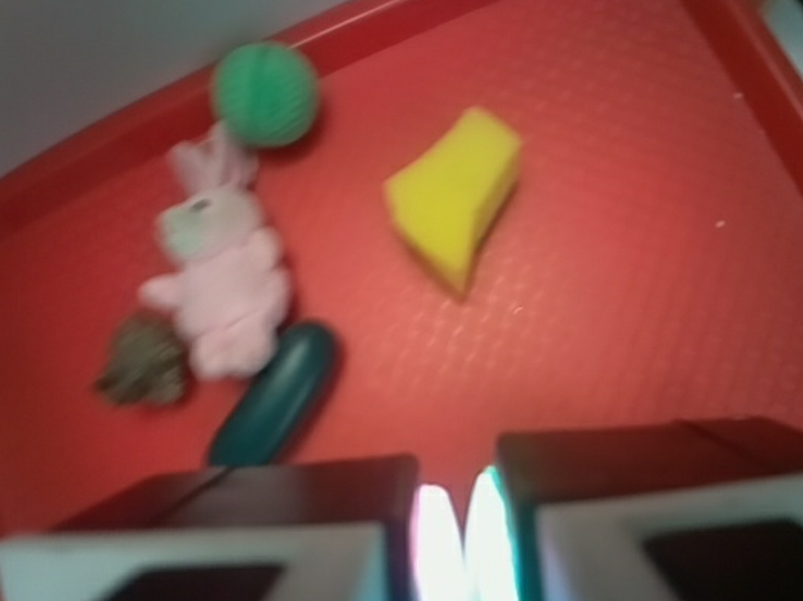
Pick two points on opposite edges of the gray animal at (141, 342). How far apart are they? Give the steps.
Real span ~ 3.4 cm
Edge pixels: (141, 312), (141, 400)
Span in pixels = 400 - 312 = 88 px
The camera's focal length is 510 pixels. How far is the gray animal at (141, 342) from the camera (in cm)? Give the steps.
Depth = focal length * real span / span in pixels = 510 * 3.4 / 88 = 19.7 cm
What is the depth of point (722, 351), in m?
0.198
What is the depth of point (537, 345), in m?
0.201
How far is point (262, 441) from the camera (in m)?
0.182
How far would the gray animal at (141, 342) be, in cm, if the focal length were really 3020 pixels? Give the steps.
Depth = focal length * real span / span in pixels = 3020 * 3.4 / 88 = 116.7 cm
